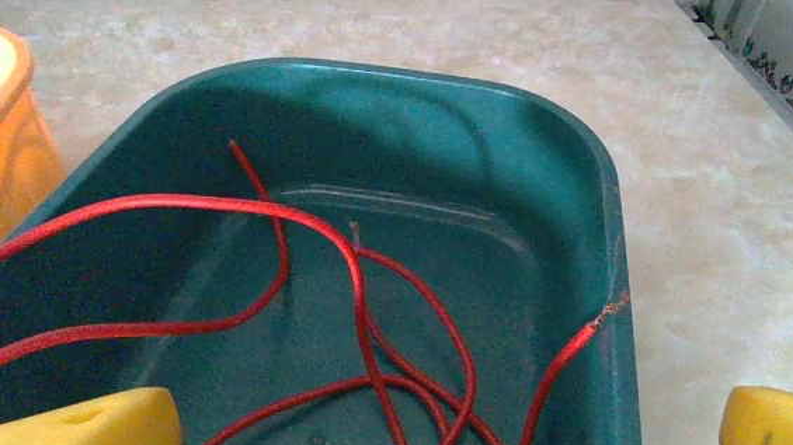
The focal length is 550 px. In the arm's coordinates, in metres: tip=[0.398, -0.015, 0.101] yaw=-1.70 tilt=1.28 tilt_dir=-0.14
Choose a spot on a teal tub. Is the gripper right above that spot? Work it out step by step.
Teal tub: pixel (423, 118)
Spot straight below the gripper: below the image
Gap right in the image: about -0.009 m
Gap up in the image: about 0.143 m
Image right, in the arm's axes = (cos(yaw), sin(yaw)) = (cos(-1.70), sin(-1.70)) = (-0.129, -0.992)
Image up, in the arm's axes = (-sin(yaw), cos(yaw)) = (0.992, -0.129)
Move = gap right * image right + gap up * image up = -0.009 * (-0.129, -0.992) + 0.143 * (0.992, -0.129) = (0.143, -0.010) m
Target = tip + move = (0.398, -0.015) + (0.143, -0.010) = (0.541, -0.025) m
Distance to move = sqrt(0.143^2 + (-0.010)^2) = 0.143 m
Lined up (within 0.02 m)? 0.143 >= 0.02, so no
